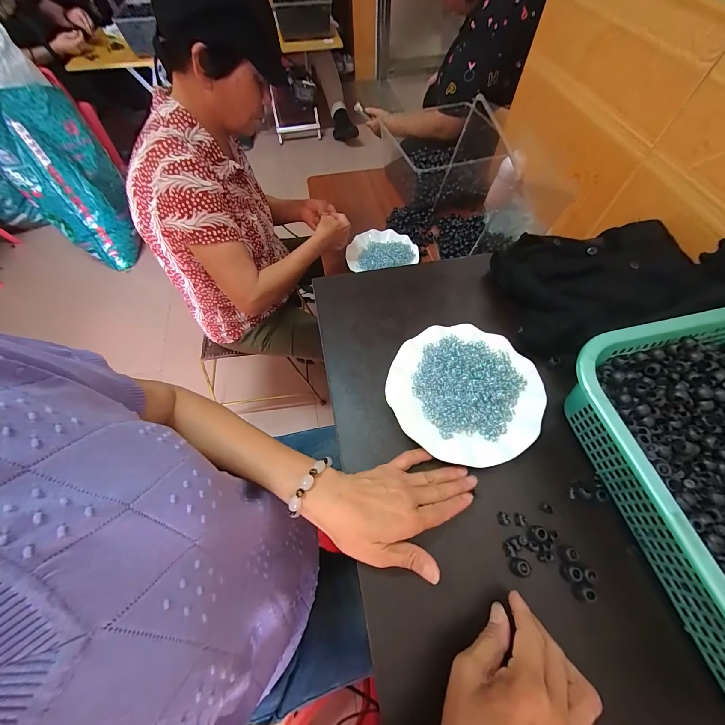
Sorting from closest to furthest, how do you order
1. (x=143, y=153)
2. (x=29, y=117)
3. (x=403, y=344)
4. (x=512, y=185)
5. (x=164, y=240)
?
(x=403, y=344) < (x=143, y=153) < (x=164, y=240) < (x=512, y=185) < (x=29, y=117)

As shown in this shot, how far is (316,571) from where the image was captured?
393mm

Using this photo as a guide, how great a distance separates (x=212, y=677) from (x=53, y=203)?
1.717m

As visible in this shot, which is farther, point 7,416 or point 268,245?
point 268,245

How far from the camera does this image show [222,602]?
210mm

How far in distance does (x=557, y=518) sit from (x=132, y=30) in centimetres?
217.3

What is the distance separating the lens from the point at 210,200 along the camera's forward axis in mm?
558

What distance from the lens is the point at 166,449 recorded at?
0.225 m

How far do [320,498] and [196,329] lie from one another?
6.509 ft

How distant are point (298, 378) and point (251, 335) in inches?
11.99

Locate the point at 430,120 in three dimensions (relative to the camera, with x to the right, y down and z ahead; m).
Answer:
(0.222, -0.789, 1.017)

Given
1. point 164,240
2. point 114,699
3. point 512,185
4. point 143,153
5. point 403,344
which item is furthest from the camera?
point 512,185

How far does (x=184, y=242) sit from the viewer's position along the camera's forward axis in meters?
0.603

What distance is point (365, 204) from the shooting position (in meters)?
1.027

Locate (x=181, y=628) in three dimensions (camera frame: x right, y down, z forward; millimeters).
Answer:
(-106, 155, 182)

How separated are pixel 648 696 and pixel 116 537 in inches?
18.23

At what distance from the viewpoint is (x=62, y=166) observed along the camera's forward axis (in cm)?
116.2

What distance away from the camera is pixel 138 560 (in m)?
0.178

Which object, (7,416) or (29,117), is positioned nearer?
(7,416)

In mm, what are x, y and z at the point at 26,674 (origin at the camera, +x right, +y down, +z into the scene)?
(-146, 136, 136)

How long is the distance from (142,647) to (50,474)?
4.11 inches

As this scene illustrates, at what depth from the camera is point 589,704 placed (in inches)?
9.06

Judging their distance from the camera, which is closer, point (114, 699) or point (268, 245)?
point (114, 699)
